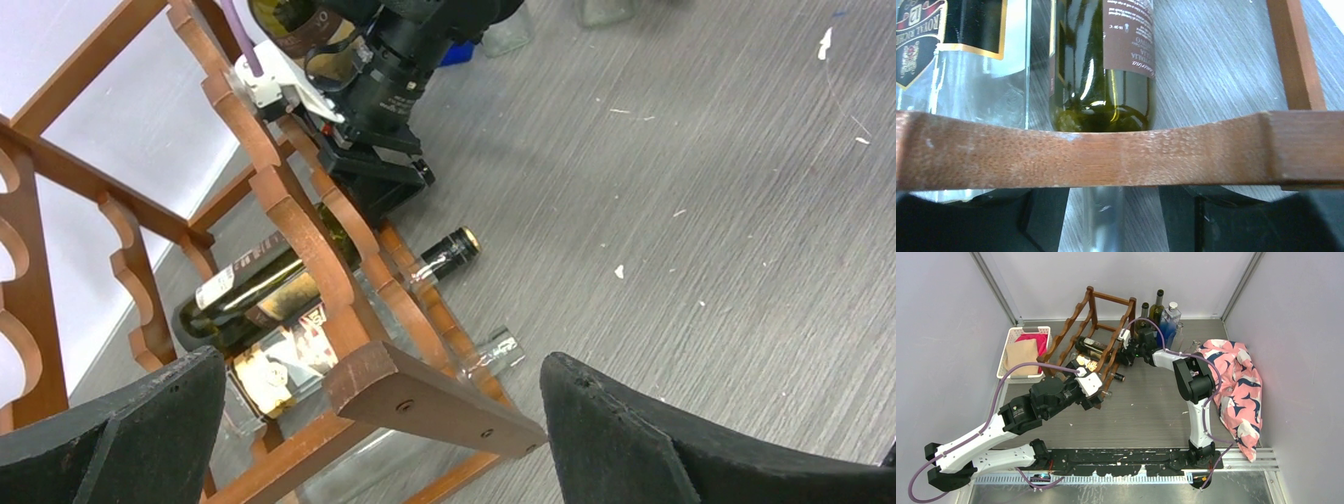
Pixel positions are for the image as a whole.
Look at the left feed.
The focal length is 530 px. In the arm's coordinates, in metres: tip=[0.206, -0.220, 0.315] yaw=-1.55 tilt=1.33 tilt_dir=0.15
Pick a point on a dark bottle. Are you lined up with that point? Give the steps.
Dark bottle: at (263, 286)
Going straight down, the gripper lands at: (567, 464)
Offset right in the image ≈ -0.240 m
Offset up in the image ≈ 0.164 m
Image right, in the arm's axes = (cos(yaw), sin(yaw)) = (cos(-1.55), sin(-1.55)) = (0.021, -1.000)
Image up, in the arm's axes = (-sin(yaw), cos(yaw)) = (1.000, 0.021)
Move = offset right × image right + offset up × image up = -0.240 × (0.021, -1.000) + 0.164 × (1.000, 0.021) = (0.159, 0.243) m
New position = tip + move = (0.206, -0.220) + (0.159, 0.243) = (0.365, 0.023) m
Distance to move = √(0.159² + 0.243²) = 0.290 m
Lined up (within 0.02 m)? 0.290 ≥ 0.02, so no
